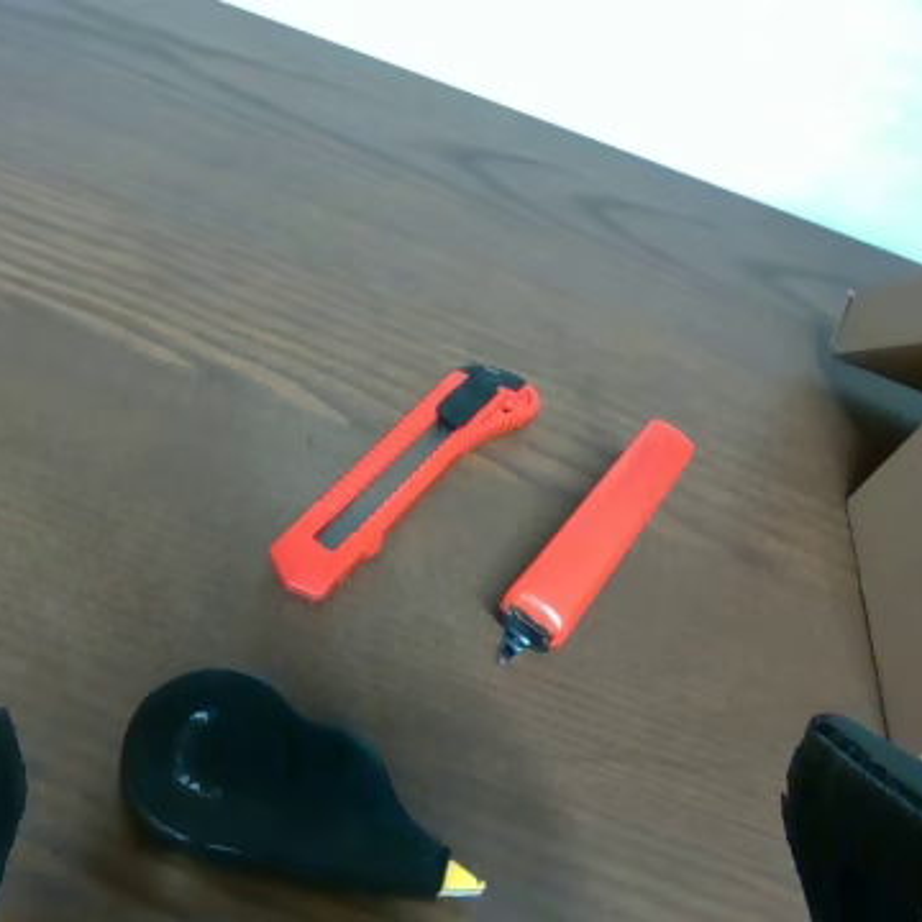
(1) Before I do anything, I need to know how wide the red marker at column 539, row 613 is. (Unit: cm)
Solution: It's about 2.1 cm across.
